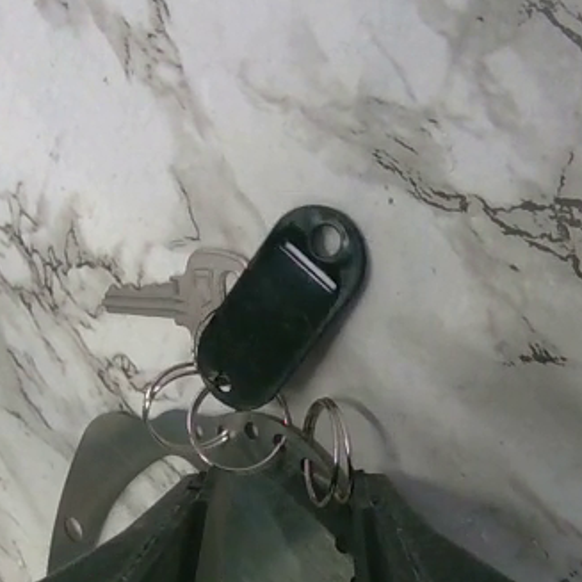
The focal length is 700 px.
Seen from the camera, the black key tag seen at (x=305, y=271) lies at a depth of 14.1 cm.
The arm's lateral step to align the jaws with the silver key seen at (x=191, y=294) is 2.3 cm left.
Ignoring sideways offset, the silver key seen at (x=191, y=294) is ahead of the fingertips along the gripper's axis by 4.7 cm.
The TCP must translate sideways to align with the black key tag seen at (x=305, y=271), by 0.4 cm right.
